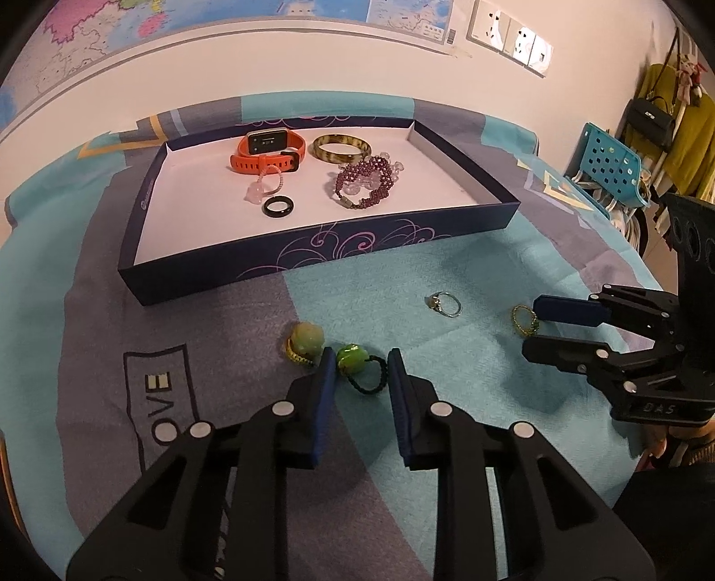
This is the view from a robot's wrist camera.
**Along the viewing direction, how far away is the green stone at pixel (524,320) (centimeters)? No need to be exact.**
16 centimeters.

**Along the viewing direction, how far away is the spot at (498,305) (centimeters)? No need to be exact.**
17 centimeters.

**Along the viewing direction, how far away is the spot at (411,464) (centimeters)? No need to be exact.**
7 centimeters.

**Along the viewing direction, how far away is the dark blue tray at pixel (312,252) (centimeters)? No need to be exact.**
15 centimeters.

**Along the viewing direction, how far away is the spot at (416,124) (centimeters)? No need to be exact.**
30 centimeters.

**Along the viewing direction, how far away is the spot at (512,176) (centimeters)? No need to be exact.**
32 centimeters.

